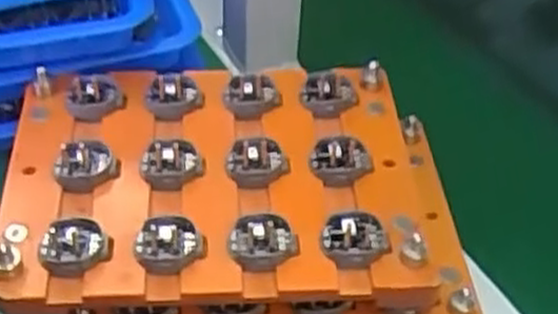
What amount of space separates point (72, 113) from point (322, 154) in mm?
128

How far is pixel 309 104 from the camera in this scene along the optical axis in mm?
430

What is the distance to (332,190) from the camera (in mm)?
390

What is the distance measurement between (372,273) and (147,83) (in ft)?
0.528

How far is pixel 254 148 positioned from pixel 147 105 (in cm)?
6.5

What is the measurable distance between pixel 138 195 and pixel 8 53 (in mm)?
104

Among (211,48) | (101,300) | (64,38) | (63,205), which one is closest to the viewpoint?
(101,300)

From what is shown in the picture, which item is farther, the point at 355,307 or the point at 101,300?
the point at 355,307

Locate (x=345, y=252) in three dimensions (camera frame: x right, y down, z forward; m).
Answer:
(0.028, 0.040, 0.353)

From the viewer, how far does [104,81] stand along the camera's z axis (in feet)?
1.426

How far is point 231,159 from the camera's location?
0.393 meters

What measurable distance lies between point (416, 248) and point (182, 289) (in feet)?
0.320

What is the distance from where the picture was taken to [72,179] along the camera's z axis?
0.379m

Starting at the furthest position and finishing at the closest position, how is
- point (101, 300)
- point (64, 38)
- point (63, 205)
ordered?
1. point (64, 38)
2. point (63, 205)
3. point (101, 300)

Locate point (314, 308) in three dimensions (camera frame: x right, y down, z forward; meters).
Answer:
(0.016, 0.067, 0.368)

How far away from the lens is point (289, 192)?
1.286 feet

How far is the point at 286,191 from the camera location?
392mm

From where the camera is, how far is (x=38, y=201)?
38.2 centimetres

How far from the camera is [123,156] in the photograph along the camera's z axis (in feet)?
1.314

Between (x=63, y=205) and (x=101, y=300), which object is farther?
(x=63, y=205)

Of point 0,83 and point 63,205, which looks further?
point 0,83

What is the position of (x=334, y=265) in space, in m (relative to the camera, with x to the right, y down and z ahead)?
(0.023, 0.046, 0.353)

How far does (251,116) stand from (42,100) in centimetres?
10.8
